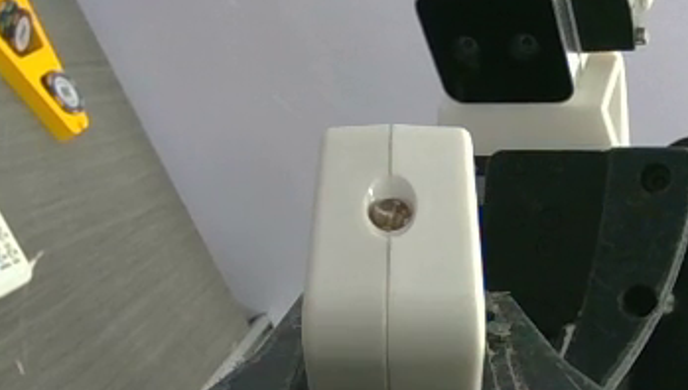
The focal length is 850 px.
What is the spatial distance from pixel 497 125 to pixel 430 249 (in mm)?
165

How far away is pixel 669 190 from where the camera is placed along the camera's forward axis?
0.207 metres

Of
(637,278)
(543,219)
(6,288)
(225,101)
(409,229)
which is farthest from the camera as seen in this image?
(225,101)

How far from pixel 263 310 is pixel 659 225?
2.424 ft

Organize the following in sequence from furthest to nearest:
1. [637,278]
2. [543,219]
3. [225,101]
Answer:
[225,101] > [543,219] > [637,278]

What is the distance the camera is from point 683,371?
0.207m

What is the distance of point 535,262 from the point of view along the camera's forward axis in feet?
0.744

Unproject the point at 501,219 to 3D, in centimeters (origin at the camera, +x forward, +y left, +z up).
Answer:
(23.5, -4.4, -0.7)

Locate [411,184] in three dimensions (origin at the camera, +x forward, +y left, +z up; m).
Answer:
(0.103, -0.008, 0.001)

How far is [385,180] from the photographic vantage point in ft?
0.340

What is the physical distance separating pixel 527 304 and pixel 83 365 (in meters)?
0.438

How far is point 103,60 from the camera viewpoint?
85.8 centimetres

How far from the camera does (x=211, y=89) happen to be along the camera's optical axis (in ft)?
2.908

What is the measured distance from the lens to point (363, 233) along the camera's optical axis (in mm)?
99

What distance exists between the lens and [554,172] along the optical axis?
0.747 feet

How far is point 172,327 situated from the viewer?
2.404 feet

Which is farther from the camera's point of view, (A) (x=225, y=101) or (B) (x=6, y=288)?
(A) (x=225, y=101)

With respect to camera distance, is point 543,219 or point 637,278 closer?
point 637,278

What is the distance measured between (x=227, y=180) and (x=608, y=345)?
731 millimetres

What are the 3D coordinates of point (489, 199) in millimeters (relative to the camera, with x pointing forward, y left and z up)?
(238, -42, -1)

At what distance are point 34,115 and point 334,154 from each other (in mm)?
625

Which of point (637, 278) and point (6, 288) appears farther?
point (6, 288)

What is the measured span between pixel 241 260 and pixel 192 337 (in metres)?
0.165
